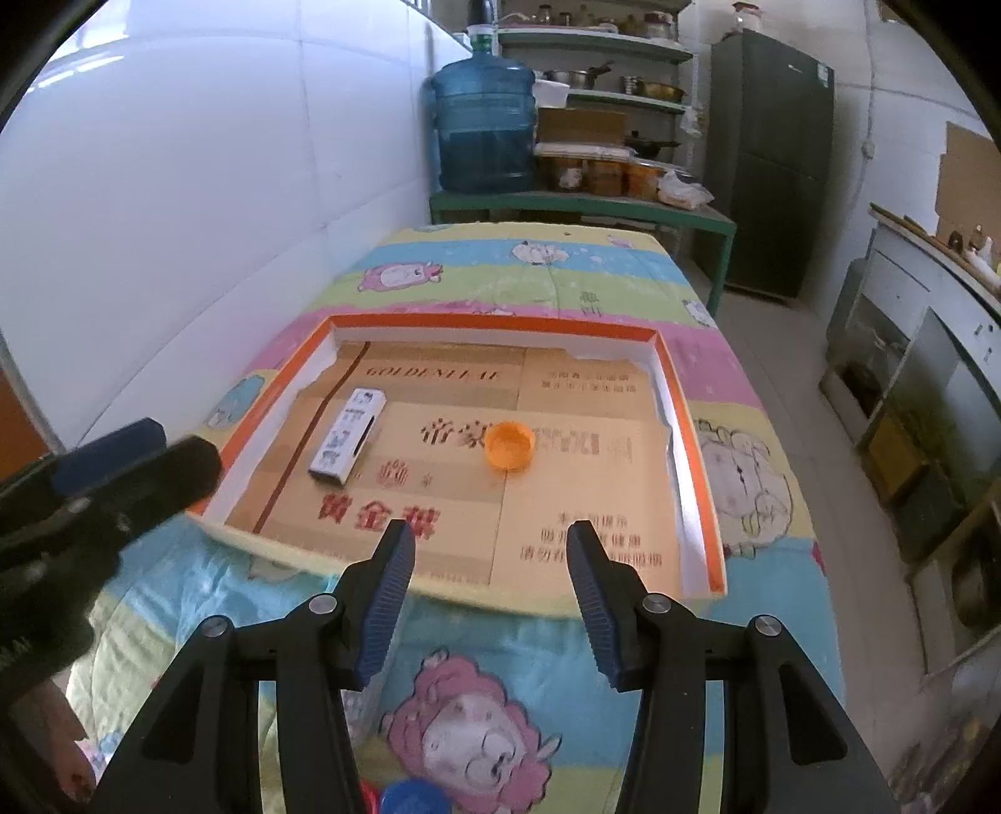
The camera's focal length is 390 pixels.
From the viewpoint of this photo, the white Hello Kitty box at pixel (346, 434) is 10 in away.
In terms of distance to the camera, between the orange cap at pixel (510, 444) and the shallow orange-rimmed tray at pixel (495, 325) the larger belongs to the shallow orange-rimmed tray.
